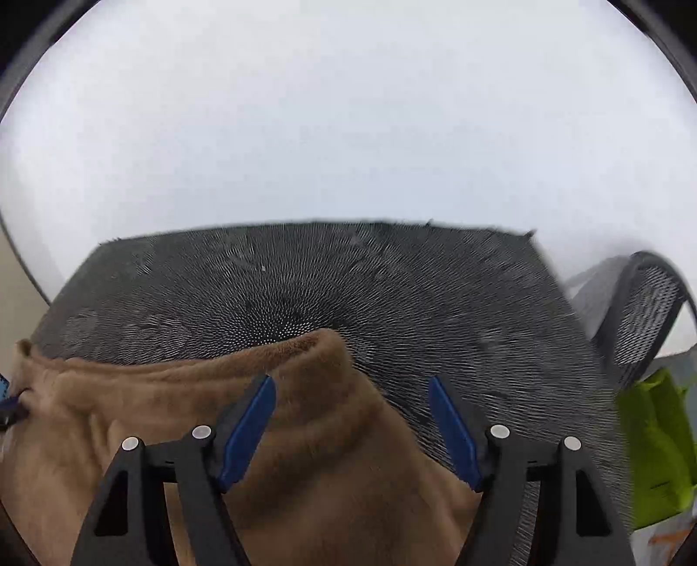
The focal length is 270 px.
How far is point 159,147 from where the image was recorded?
0.26m

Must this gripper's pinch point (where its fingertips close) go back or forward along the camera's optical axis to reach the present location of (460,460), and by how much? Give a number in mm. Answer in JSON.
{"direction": "back", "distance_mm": 56}

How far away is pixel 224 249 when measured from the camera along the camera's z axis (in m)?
0.31

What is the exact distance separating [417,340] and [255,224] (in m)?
0.28

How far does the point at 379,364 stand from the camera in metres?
0.20

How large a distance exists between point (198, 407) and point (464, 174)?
14.81 inches

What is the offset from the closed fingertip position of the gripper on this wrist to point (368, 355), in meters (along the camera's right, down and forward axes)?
(0.011, 0.002, 0.078)

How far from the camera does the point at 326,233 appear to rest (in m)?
0.32

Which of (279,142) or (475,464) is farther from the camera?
(279,142)

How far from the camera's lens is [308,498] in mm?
127

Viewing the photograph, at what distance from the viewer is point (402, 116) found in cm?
24.7

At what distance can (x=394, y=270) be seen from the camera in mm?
276

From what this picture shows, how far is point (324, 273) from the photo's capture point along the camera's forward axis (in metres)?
0.27

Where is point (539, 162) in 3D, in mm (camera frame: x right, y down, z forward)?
(254, -193, 259)

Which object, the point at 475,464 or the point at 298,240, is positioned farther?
the point at 298,240

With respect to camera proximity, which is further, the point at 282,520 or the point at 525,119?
the point at 525,119

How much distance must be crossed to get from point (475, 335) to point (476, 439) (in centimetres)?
16.0

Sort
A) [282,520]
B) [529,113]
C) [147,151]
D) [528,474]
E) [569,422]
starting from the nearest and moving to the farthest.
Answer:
[528,474] < [282,520] < [569,422] < [529,113] < [147,151]

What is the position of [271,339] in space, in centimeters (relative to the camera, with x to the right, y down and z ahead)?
(-6.8, 2.9, 21.7)

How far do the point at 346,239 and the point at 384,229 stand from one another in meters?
0.05

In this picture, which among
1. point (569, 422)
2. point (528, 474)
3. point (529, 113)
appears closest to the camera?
point (528, 474)

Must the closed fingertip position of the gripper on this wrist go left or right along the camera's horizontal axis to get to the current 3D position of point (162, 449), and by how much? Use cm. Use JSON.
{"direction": "left", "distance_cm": 6.4}

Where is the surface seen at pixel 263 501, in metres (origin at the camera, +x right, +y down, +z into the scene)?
(-0.053, 0.117, 0.122)

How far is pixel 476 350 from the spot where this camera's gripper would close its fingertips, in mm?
127

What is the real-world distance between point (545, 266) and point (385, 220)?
226 mm

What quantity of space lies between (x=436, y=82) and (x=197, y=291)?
353 millimetres

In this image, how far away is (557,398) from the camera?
0.17 metres
